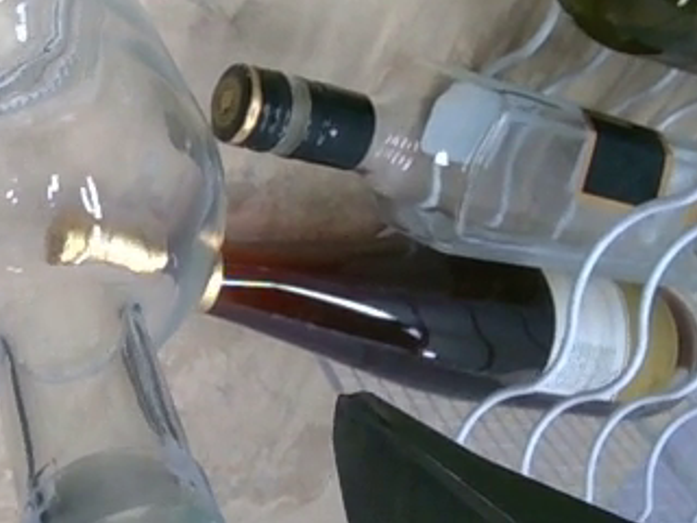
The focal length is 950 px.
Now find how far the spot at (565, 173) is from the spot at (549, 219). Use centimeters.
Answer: 1.8 cm
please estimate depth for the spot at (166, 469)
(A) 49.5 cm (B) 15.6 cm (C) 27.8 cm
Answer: B
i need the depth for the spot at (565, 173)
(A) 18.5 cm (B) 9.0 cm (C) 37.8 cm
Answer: C
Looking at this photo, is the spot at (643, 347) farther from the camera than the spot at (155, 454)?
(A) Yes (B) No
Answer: A
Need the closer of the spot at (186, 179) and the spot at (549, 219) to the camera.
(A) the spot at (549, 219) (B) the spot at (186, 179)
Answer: B
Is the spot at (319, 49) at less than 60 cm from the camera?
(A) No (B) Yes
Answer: B
